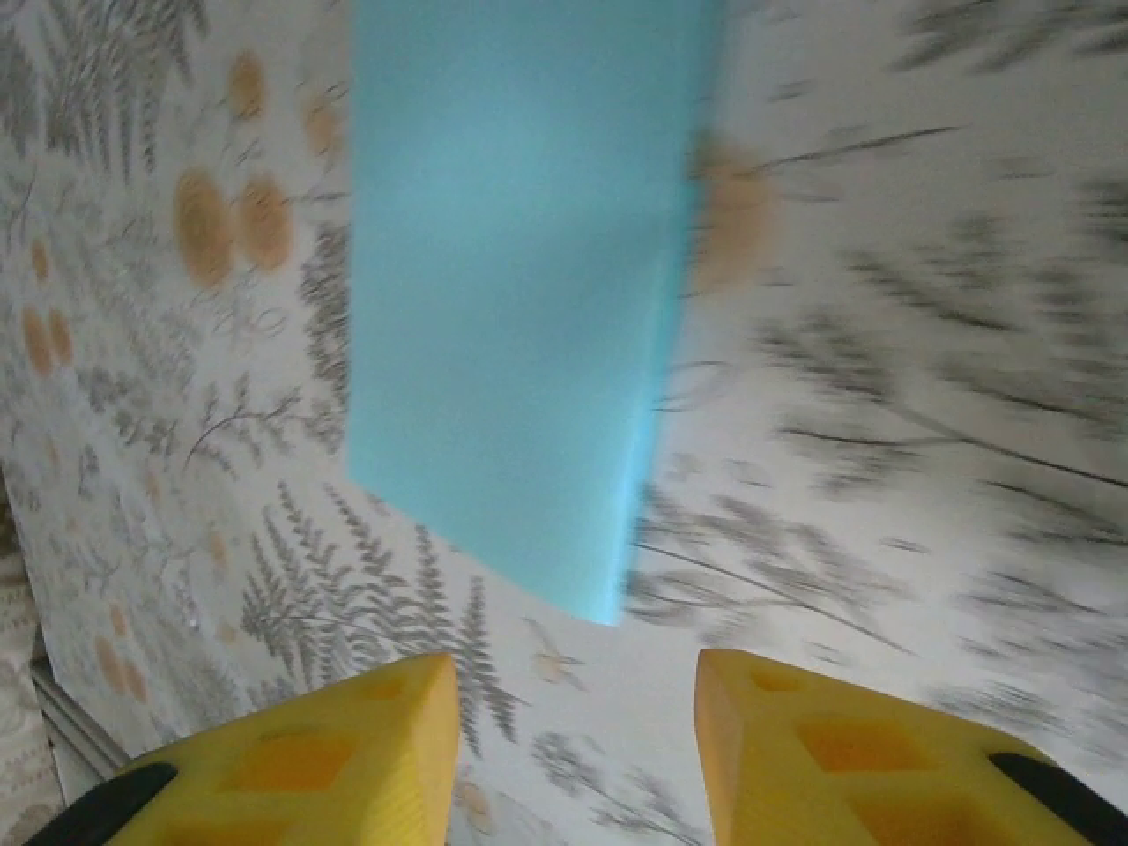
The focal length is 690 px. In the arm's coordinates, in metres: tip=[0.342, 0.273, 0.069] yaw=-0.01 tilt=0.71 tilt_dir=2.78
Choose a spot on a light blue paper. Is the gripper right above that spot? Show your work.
Light blue paper: at (522, 133)
Going straight down, the gripper lands at: (749, 554)
Gap right in the picture: about -0.053 m
Gap up in the picture: about 0.084 m
Picture right, in the arm's axes = (cos(yaw), sin(yaw)) = (cos(-0.01), sin(-0.01)) = (1.000, -0.010)
Picture up, in the arm's axes = (-sin(yaw), cos(yaw)) = (0.010, 1.000)
Move = gap right * picture right + gap up * picture up = -0.053 * (1.000, -0.010) + 0.084 * (0.010, 1.000) = (-0.052, 0.085) m
Target = tip + move = (0.342, 0.273) + (-0.052, 0.085) = (0.290, 0.358) m
Length of the move = sqrt((-0.052)^2 + 0.085^2) = 0.100 m
Lined up (within 0.02 m)? 0.100 >= 0.02, so no
